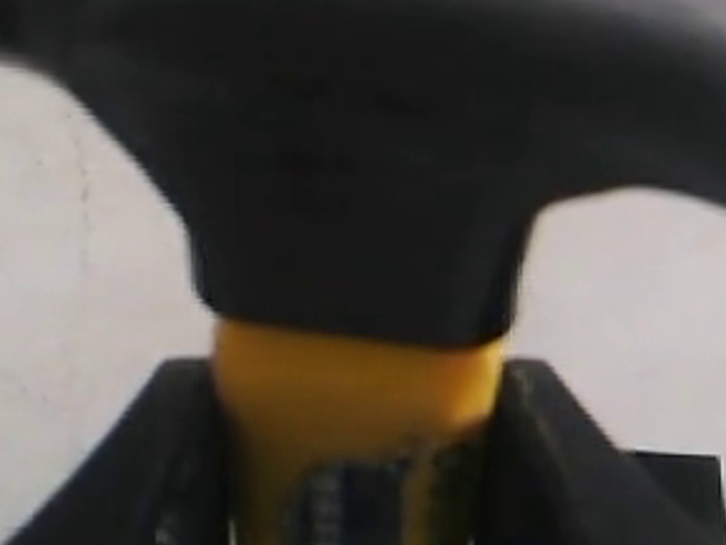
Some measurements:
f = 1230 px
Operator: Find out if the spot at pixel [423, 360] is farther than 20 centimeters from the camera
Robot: no
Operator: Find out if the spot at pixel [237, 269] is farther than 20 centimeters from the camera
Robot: no
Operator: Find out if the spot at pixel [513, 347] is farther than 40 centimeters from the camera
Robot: no
